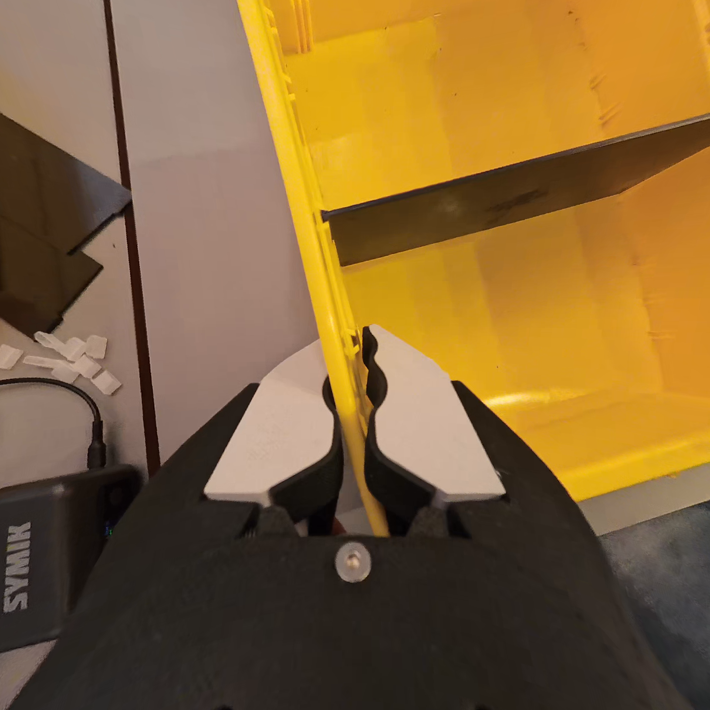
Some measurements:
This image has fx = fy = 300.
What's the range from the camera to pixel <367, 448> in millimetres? 78 mm
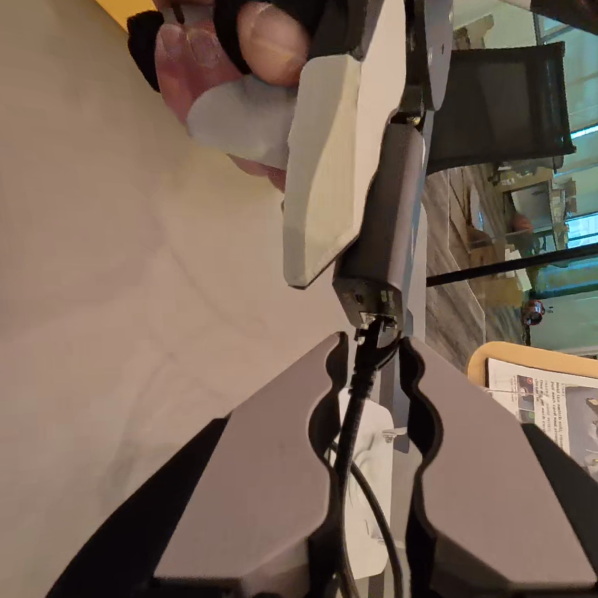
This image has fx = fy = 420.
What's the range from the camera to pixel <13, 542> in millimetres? 231 mm
